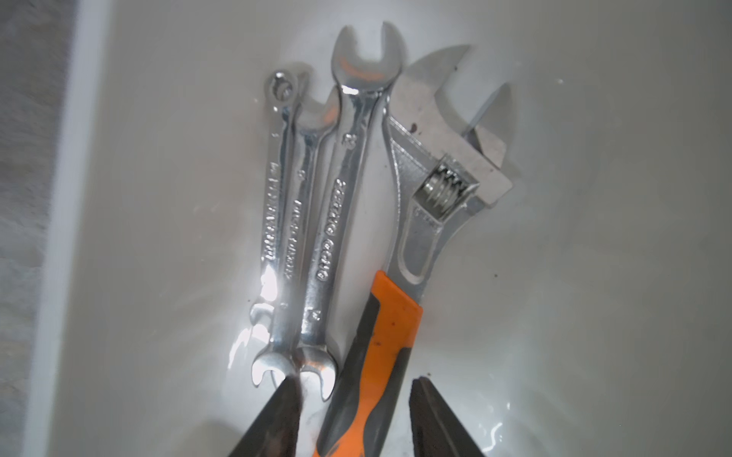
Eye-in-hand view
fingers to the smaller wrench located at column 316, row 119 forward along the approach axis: 5.0 cm
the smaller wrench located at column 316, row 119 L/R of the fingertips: Left
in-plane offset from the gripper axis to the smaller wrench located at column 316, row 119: Left 1.8 cm; up 8.1 cm
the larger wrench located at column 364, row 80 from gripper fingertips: 10.8 cm
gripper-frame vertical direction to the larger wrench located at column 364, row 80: Up
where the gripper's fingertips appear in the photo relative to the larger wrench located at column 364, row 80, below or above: Below
